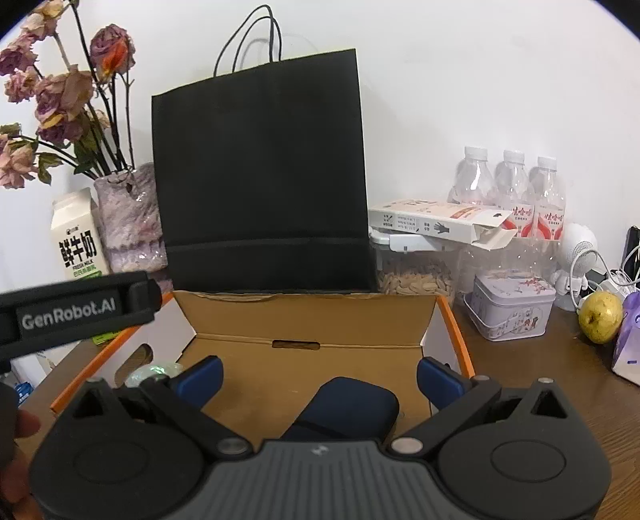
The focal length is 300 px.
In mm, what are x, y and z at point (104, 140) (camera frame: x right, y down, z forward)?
(-294, -200, 284)

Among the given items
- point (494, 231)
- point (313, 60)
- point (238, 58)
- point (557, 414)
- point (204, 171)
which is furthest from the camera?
point (238, 58)

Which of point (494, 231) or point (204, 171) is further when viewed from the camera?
point (204, 171)

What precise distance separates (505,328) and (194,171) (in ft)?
1.36

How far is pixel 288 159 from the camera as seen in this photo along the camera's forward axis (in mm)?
285

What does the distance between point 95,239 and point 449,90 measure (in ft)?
1.78

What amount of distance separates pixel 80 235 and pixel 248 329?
286mm

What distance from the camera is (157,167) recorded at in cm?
30.4

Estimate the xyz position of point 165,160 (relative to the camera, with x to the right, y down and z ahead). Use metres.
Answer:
(-0.188, -0.154, 0.300)

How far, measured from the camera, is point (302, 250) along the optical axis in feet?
1.07

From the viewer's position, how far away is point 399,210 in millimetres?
318

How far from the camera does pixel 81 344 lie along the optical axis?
0.37m

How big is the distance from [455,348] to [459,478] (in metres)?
0.20

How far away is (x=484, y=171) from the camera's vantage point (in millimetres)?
341

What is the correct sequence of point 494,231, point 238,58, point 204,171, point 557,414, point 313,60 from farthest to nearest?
point 238,58, point 204,171, point 494,231, point 313,60, point 557,414

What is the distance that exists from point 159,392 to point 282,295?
25.6 centimetres

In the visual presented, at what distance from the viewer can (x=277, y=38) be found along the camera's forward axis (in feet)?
1.02

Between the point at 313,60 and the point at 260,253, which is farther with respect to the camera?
the point at 260,253

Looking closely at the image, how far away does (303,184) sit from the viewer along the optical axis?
0.29 metres

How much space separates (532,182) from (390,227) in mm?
252

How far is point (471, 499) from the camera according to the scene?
1.47 inches

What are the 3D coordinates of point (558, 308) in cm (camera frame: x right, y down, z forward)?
(37.7, 3.2, 36.2)
